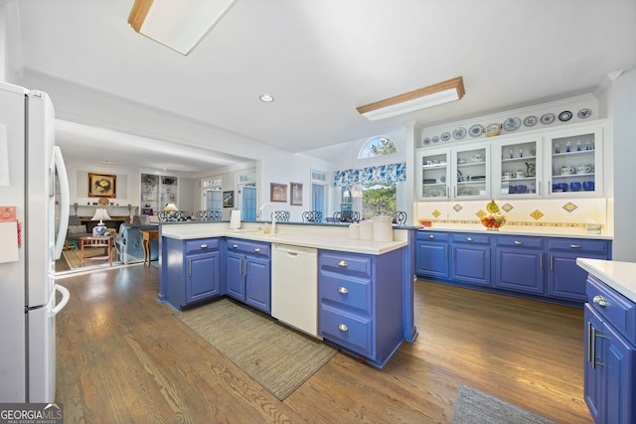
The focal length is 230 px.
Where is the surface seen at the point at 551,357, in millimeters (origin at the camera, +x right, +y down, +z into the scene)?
(1795, 1125, 1796)

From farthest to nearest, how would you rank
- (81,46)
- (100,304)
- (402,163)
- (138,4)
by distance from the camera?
1. (402,163)
2. (100,304)
3. (81,46)
4. (138,4)

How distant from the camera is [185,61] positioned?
2.31m

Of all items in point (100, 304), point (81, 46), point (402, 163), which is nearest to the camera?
point (81, 46)

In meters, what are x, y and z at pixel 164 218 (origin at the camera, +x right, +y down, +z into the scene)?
(-4.17, 0.19, 6.34)

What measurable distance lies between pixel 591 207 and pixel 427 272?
216cm

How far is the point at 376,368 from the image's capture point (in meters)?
1.70

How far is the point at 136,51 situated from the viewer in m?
2.16

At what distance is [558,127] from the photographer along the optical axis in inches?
120

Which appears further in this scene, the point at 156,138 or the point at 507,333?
the point at 156,138

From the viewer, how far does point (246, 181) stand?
7.27 metres

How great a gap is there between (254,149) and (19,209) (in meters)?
4.49

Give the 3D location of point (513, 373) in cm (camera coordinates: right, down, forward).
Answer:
(137, 114, 163)

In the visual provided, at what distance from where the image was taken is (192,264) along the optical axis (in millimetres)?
2617

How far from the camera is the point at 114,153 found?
6.49m

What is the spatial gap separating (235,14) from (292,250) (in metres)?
1.92

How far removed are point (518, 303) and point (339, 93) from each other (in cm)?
342

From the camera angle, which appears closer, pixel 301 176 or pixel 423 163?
pixel 423 163

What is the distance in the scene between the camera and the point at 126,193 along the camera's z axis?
846 centimetres

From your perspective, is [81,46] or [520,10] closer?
[520,10]

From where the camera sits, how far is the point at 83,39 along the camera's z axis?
2.01m

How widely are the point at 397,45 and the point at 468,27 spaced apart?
1.79 ft

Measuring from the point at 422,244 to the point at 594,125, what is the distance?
248cm
